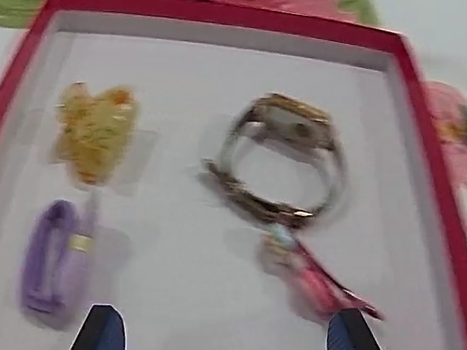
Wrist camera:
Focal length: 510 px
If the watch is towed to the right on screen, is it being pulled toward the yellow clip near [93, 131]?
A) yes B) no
B) no
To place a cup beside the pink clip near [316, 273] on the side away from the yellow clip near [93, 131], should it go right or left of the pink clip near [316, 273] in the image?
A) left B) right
B) right
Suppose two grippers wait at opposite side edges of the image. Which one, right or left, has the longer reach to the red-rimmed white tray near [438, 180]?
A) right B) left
B) left
